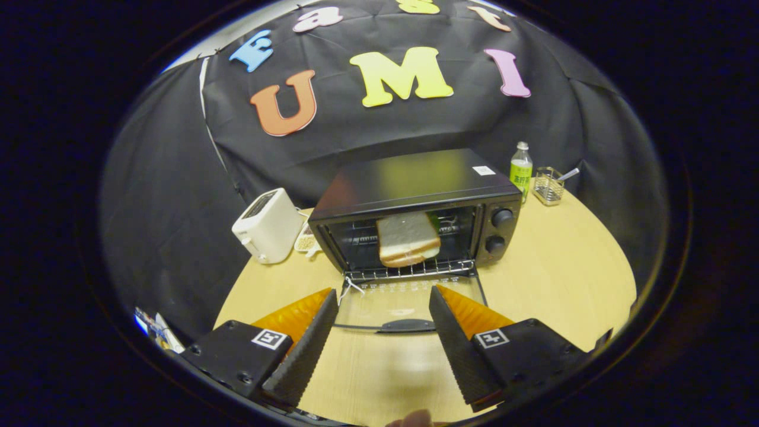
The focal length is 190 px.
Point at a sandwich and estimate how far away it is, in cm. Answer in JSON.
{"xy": [407, 230], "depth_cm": 32.9}
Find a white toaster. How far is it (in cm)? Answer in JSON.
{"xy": [267, 226], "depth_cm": 43.4}
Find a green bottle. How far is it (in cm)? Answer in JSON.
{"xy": [520, 174], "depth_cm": 38.8}
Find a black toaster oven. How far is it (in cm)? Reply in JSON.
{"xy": [446, 184], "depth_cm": 26.9}
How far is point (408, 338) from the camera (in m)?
0.256
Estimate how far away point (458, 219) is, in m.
0.354
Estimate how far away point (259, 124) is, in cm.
60.2
